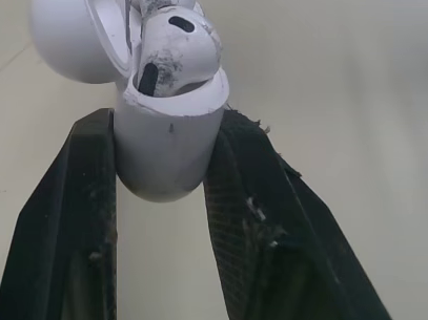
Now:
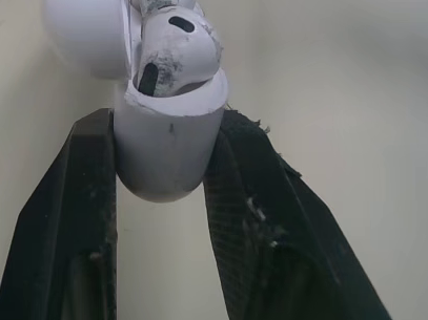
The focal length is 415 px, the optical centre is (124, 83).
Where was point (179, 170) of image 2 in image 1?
on the gripper
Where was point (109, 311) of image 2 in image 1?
on the gripper
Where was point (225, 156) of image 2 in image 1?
on the gripper
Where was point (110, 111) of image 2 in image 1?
on the gripper
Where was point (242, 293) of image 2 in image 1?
on the gripper
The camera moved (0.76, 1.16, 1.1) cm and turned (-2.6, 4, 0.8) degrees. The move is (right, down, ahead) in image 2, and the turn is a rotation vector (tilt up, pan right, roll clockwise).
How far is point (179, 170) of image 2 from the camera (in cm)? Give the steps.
Match in image 1: it moves with the camera, so can't triangulate
Depth ≈ 7.5 cm
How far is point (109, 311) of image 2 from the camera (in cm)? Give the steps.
Match in image 1: it moves with the camera, so can't triangulate
Depth ≈ 6.3 cm
